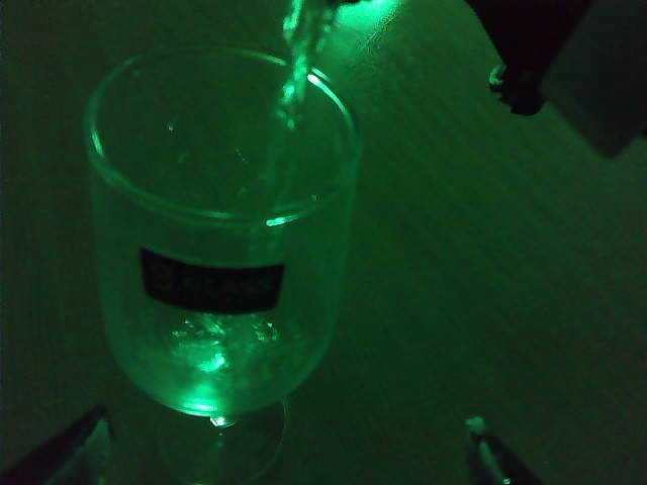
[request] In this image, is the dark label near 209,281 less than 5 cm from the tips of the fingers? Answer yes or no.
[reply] Yes
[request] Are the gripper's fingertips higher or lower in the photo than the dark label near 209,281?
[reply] Lower
